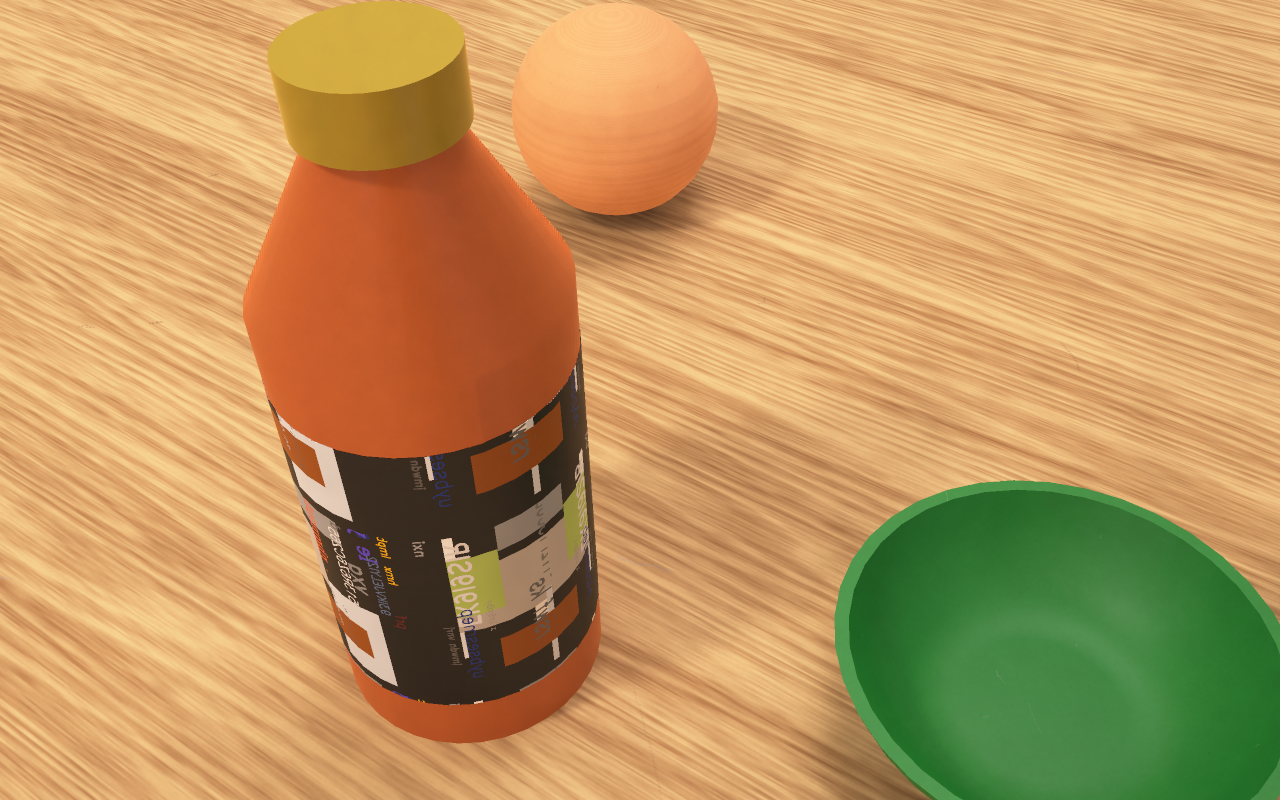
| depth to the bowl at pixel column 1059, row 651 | 28.0 cm |
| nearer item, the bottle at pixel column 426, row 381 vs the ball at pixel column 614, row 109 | the bottle |
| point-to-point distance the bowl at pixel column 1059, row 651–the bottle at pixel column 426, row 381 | 16.4 cm |
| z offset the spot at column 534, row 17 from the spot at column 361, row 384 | 32.5 cm |
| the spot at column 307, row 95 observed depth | 18.1 cm |
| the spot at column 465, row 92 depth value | 19.2 cm |
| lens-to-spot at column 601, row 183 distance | 38.2 cm |
